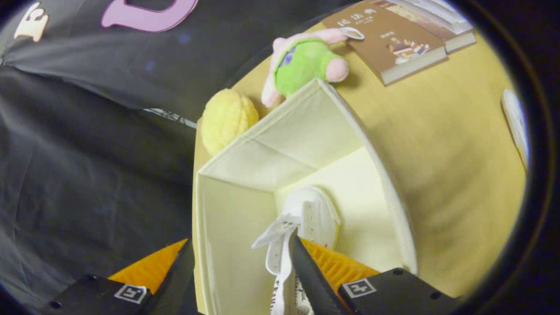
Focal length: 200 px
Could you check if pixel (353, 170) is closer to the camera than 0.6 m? yes
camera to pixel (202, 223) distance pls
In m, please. roughly 0.198 m
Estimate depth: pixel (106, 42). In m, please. roughly 0.350 m
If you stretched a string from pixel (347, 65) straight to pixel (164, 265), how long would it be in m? roughly 0.335 m
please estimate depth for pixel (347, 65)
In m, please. roughly 0.257 m
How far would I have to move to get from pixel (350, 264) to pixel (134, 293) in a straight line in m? roughly 0.117 m
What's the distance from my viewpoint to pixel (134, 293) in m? roughly 0.047 m
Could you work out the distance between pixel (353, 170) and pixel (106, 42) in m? roughly 0.822 m
